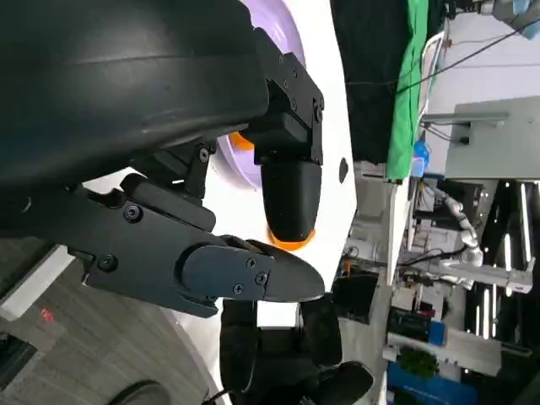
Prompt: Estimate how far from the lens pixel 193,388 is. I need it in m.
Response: Depth: 1.516 m.

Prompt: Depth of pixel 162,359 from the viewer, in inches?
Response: Around 51.7 in.

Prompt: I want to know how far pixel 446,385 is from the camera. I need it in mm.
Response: Estimated at 3489 mm.

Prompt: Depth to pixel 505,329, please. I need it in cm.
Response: That's 333.0 cm.

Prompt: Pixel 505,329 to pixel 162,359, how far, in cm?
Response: About 350.6 cm.

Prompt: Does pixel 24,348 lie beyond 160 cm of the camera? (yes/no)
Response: No.

